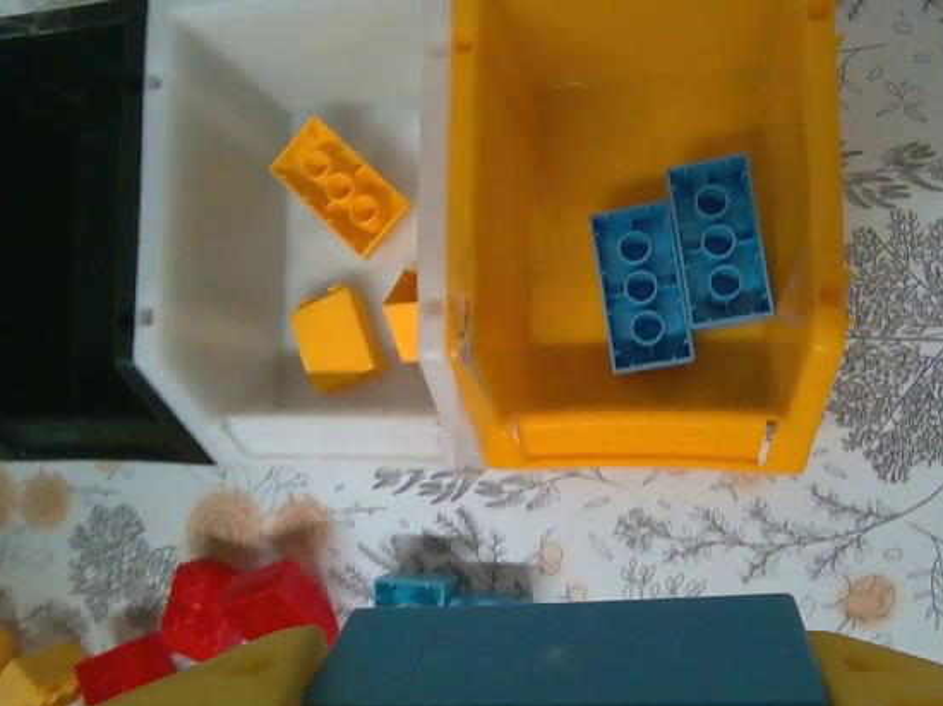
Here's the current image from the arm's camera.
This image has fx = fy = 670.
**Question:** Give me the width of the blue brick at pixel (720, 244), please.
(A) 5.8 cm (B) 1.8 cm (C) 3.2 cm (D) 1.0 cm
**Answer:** C

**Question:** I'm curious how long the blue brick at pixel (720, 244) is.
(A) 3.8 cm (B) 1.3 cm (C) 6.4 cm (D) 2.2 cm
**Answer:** C

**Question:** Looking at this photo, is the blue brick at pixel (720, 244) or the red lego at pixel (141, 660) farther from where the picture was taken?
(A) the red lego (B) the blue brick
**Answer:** A

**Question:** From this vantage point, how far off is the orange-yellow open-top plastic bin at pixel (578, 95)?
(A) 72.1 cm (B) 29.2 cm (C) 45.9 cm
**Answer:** B

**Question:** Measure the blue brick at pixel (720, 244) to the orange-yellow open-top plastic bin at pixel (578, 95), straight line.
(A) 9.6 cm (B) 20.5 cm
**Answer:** A

